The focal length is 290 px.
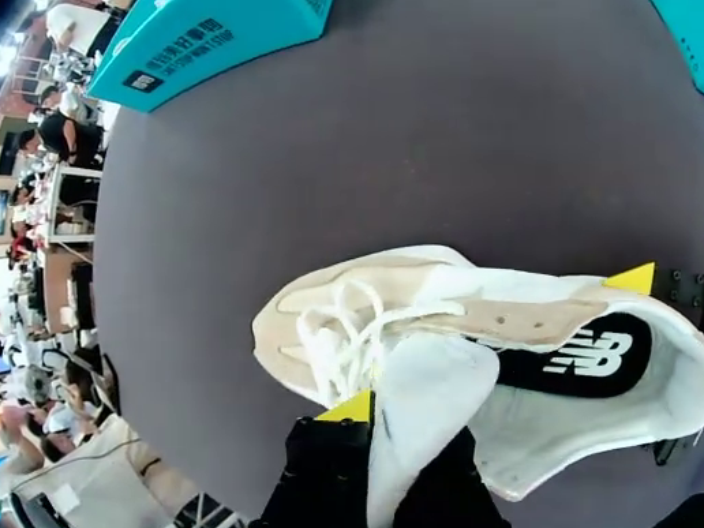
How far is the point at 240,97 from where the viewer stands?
0.878 ft

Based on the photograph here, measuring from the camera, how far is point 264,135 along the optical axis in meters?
0.252

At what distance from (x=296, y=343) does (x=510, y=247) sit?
152 millimetres

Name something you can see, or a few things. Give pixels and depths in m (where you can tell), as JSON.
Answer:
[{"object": "insole", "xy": [575, 355], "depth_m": 0.127}, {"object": "tongue", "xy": [419, 379]}]

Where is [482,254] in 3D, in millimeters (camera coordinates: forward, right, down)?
(182, 88, -7)

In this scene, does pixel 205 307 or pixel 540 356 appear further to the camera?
pixel 205 307

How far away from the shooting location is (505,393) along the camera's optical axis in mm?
144

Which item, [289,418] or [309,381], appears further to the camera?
[289,418]

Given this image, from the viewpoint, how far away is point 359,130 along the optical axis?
215mm

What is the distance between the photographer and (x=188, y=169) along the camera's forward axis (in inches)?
11.80

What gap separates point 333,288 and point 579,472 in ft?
0.878

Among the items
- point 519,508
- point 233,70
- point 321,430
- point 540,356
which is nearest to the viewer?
point 321,430

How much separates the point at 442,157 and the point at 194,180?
0.272 m

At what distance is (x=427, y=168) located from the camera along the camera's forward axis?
0.196 meters

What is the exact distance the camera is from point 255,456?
273 millimetres

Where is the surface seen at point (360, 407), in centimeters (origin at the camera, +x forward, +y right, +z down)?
(9.8, 0.2, 5.3)

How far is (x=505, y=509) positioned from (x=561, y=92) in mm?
371

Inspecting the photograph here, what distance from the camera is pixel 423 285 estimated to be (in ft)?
0.472
